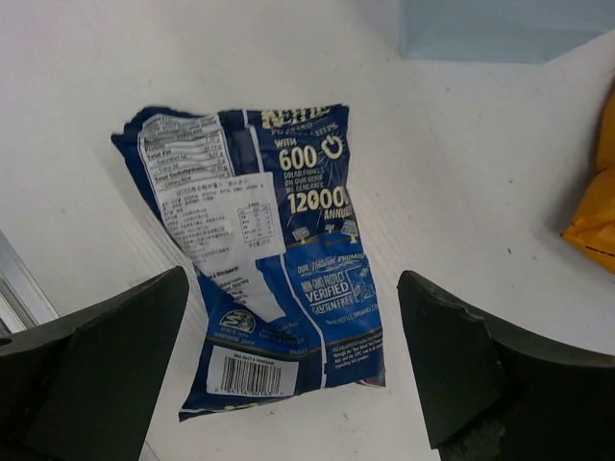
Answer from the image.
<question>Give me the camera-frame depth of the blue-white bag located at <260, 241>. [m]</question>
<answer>The depth is 0.222 m.</answer>
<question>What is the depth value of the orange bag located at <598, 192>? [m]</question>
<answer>It's about 0.250 m away.</answer>
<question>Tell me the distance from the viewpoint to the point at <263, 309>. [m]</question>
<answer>Roughly 0.208 m.</answer>
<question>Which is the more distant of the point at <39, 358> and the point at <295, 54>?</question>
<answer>The point at <295, 54> is more distant.</answer>
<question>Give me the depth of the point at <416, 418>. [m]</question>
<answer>Approximately 0.285 m.</answer>
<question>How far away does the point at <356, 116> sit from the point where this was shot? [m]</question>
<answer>Roughly 0.262 m from the viewpoint.</answer>
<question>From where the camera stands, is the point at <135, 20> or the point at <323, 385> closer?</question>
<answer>Closer: the point at <323, 385></answer>
